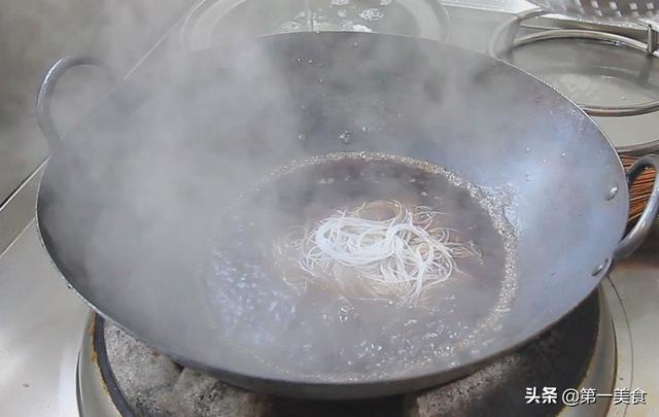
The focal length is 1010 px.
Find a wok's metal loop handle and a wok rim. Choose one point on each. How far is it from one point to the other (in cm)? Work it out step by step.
Wok's metal loop handle: pixel (49, 88), depth ≈ 75.6 cm
Wok rim: pixel (347, 385), depth ≈ 62.7 cm
Difference across the image ≈ 29.7 cm
Depth difference = 75.6 − 62.7 = 12.9 cm
Distance = √(difference across the image² + depth difference²) = √(29.7² + 12.9²) = 32.4 cm
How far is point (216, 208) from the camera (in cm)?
94.7
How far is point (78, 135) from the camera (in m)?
0.80
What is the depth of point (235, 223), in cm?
93.2
